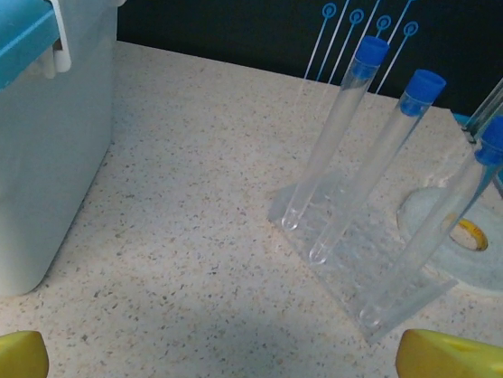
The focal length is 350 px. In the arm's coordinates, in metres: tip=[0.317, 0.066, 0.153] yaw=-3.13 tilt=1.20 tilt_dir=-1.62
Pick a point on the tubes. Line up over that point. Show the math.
Tubes: pixel (438, 225)
Where the gripper would land: below the picture
Offset right in the picture ≈ 0.136 m
Offset up in the picture ≈ 0.097 m
Picture right, in the arm's axes = (cos(yaw), sin(yaw)) = (cos(-3.13), sin(-3.13)) = (-1.000, -0.012)
Picture up, in the arm's axes = (-sin(yaw), cos(yaw)) = (0.012, -1.000)
Move = offset right × picture right + offset up × picture up = 0.136 × (-1.000, -0.012) + 0.097 × (0.012, -1.000) = (-0.135, -0.099) m
Target = tip + move = (0.317, 0.066) + (-0.135, -0.099) = (0.182, -0.033) m
Distance to move = √((-0.135)² + (-0.099)²) = 0.167 m
Lined up to begin with (within 0.02 m)? 0.167 ≥ 0.02, so no
